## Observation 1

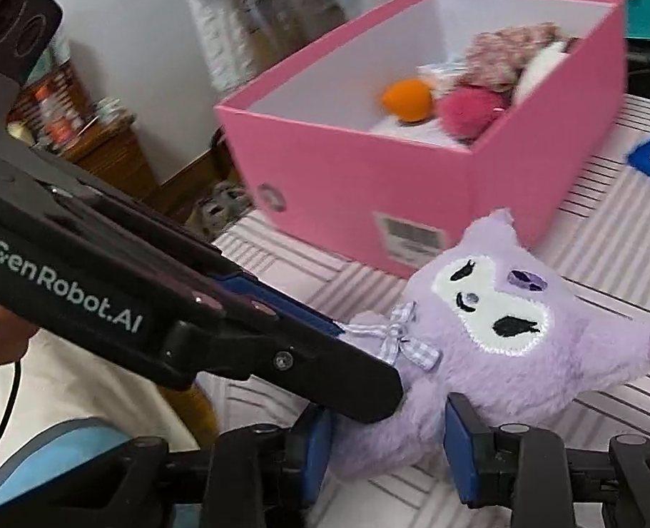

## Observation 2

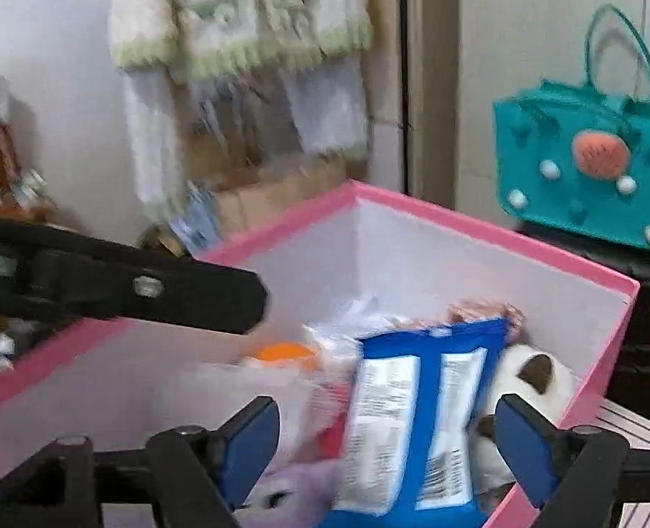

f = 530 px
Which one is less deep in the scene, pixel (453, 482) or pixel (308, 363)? Pixel (453, 482)
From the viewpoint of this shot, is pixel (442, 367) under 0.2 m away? No
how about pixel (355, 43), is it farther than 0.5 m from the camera Yes
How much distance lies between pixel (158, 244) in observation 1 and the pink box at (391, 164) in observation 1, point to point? Roughly 0.134 m
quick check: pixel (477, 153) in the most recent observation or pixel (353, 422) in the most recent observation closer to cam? Pixel (353, 422) in the most recent observation
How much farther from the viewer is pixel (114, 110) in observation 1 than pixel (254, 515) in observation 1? Roughly 1.225 m
